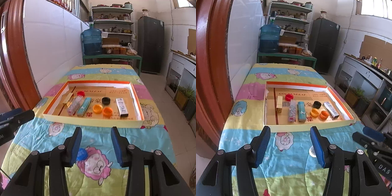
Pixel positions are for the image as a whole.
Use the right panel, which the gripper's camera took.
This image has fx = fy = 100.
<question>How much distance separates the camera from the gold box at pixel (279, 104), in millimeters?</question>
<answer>301 millimeters</answer>
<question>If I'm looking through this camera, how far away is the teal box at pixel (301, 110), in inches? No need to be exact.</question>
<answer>12 inches</answer>
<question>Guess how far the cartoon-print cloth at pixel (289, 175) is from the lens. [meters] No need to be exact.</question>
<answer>0.15 meters</answer>
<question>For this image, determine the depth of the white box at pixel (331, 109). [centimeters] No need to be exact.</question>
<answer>34 centimeters</answer>
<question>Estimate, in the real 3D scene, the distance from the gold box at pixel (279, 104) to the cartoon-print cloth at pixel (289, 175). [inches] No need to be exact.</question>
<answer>8 inches</answer>
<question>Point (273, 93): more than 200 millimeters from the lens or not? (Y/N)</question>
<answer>Y</answer>
